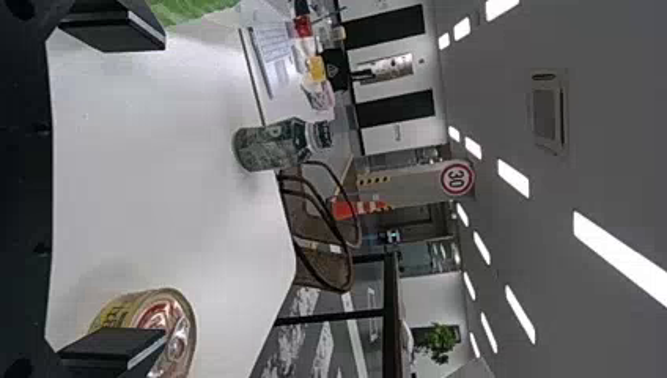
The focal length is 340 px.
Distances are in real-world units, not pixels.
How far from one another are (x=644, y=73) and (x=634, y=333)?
2093 mm

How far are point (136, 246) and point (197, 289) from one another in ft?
0.30

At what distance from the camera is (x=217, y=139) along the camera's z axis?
0.43 m

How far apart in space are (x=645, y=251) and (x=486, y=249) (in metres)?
4.65

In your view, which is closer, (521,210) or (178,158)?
(178,158)

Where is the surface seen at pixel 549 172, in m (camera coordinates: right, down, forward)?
(2.387, -0.171, 3.826)

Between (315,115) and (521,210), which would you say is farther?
(521,210)

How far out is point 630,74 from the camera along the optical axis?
7.896ft

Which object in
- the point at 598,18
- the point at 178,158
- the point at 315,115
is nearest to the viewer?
the point at 178,158

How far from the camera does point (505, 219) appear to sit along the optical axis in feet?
18.45

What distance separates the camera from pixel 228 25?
504mm

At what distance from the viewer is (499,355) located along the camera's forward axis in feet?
23.40

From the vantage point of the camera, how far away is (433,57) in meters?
7.65

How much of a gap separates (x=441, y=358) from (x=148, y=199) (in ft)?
34.02

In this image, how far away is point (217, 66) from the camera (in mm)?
461

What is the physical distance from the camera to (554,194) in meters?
3.79

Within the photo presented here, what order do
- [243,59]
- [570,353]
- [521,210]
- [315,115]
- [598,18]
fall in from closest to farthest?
[243,59], [315,115], [598,18], [570,353], [521,210]

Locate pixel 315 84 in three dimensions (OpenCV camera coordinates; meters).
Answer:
(-0.106, -0.483, 1.596)

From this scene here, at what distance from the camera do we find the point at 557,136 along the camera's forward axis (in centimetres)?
350.3

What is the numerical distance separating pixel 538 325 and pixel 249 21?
5802mm

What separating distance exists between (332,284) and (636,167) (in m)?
2.49

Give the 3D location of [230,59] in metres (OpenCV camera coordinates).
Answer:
(-0.159, -0.190, 0.503)

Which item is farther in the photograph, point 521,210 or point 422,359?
point 422,359
